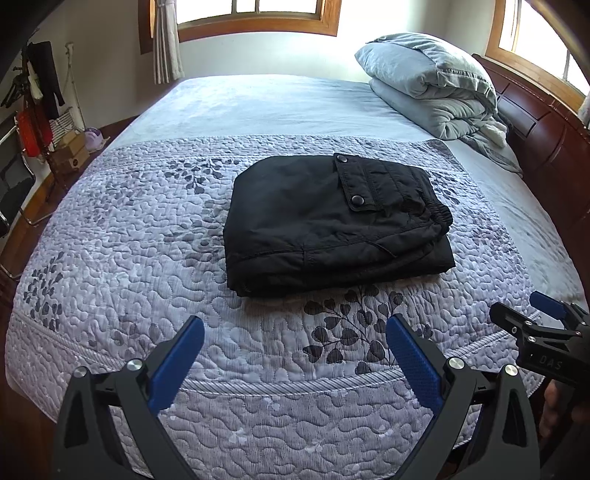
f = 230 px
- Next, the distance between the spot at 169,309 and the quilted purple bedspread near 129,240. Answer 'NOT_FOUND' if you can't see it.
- about 179 millimetres
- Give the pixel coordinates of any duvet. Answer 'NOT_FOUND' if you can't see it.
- 428,81
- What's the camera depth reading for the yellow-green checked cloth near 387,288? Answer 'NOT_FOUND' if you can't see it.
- NOT_FOUND
